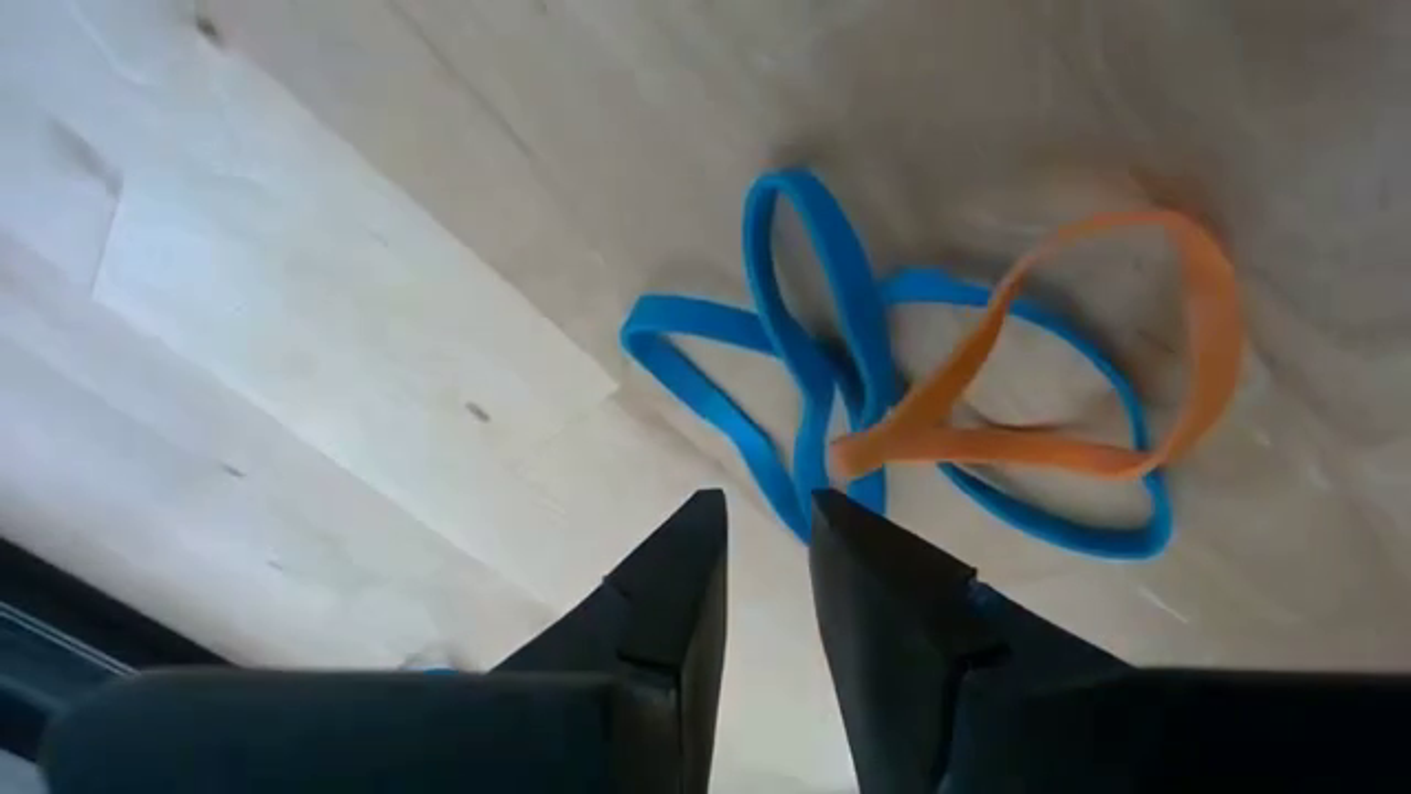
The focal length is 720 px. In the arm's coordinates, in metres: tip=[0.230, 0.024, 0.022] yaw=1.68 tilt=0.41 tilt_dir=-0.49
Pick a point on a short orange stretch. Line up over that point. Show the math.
Short orange stretch: at (913, 437)
Where the gripper would land: (802, 417)
Error right in the image ≈ 0.019 m
Error up in the image ≈ 0.005 m (as if seen from straight overhead; perspective puts the point's pixel below the landing spot)
Image right, in the arm's axes = (cos(yaw), sin(yaw)) = (cos(1.68), sin(1.68)) = (-0.109, 0.994)
Image up, in the arm's axes = (-sin(yaw), cos(yaw)) = (-0.994, -0.109)
Move = error right × image right + error up × image up = 0.019 × (-0.109, 0.994) + 0.005 × (-0.994, -0.109) = (-0.007, 0.018) m
Target = tip + move = (0.230, 0.024) + (-0.007, 0.018) = (0.223, 0.042) m
Distance to move = √((-0.007)² + 0.018²) = 0.019 m
Lined up to begin with (within 0.02 m)? 0.019 < 0.02, so yes
